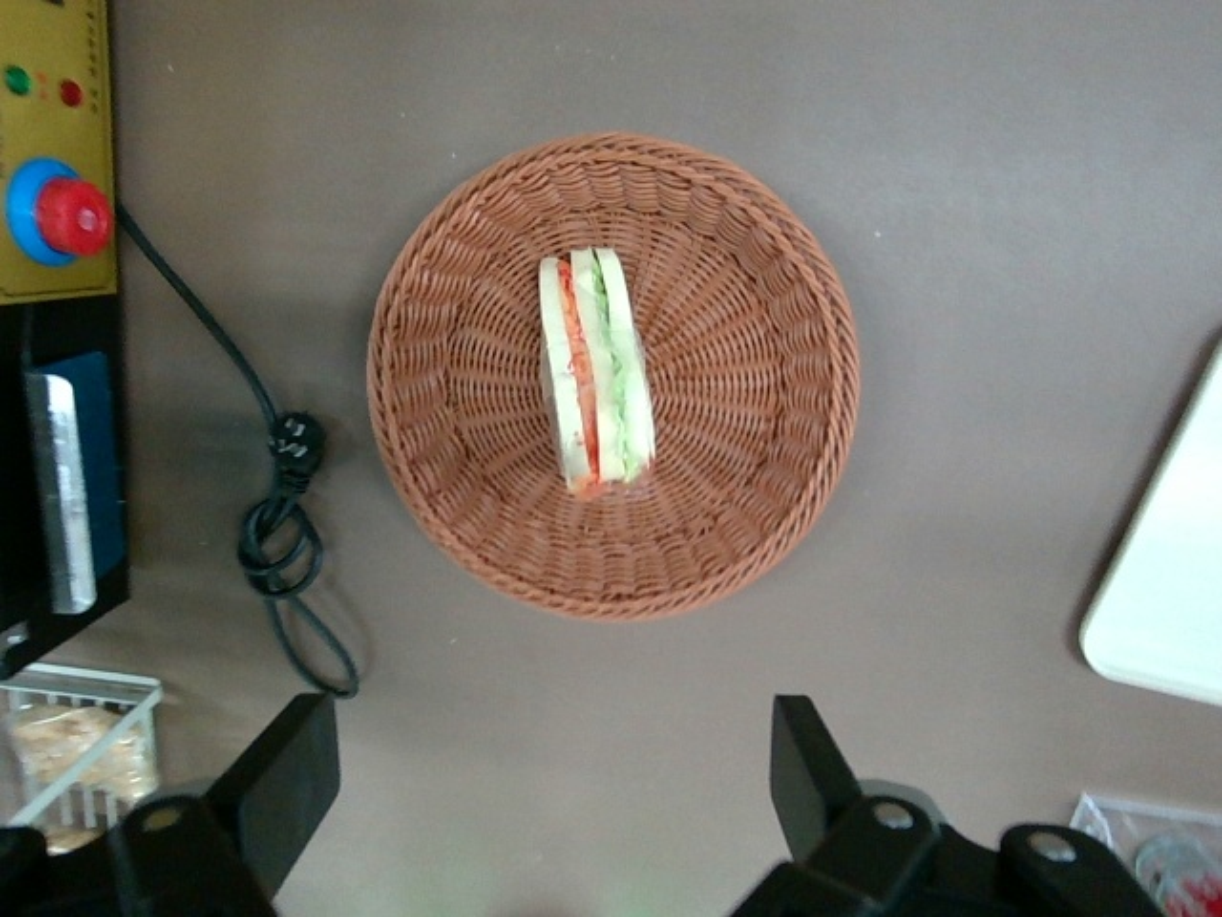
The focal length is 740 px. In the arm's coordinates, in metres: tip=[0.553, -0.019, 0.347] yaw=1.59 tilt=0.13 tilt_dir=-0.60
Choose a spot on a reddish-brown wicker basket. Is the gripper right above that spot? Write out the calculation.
Reddish-brown wicker basket: at (745, 319)
Where the gripper would land: (623, 451)
Error right in the picture ≈ 0.071 m
Error up in the picture ≈ 0.058 m
Picture right, in the arm's axes = (cos(yaw), sin(yaw)) = (cos(1.59), sin(1.59)) = (-0.019, 1.000)
Picture up, in the arm's axes = (-sin(yaw), cos(yaw)) = (-1.000, -0.019)
Move = error right · picture right + error up · picture up = 0.071 · (-0.019, 1.000) + 0.058 · (-1.000, -0.019) = (-0.059, 0.070) m
Target = tip + move = (0.553, -0.019) + (-0.059, 0.070) = (0.494, 0.051) m
Length of the move = √((-0.059)² + 0.070²) = 0.092 m
Lined up (within 0.02 m)? 0.092 ≥ 0.02, so no
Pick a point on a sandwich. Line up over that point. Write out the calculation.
Sandwich: at (592, 344)
Where the gripper would land: (623, 451)
Error right in the picture ≈ -0.018 m
Error up in the picture ≈ 0.050 m
Picture right, in the arm's axes = (cos(yaw), sin(yaw)) = (cos(1.59), sin(1.59)) = (-0.019, 1.000)
Picture up, in the arm's axes = (-sin(yaw), cos(yaw)) = (-1.000, -0.019)
Move = error right · picture right + error up · picture up = -0.018 · (-0.019, 1.000) + 0.050 · (-1.000, -0.019) = (-0.050, -0.019) m
Target = tip + move = (0.553, -0.019) + (-0.050, -0.019) = (0.503, -0.038) m
Length of the move = √((-0.050)² + (-0.019)²) = 0.053 m
Lined up before moving (within 0.02 m)? 0.053 ≥ 0.02, so no
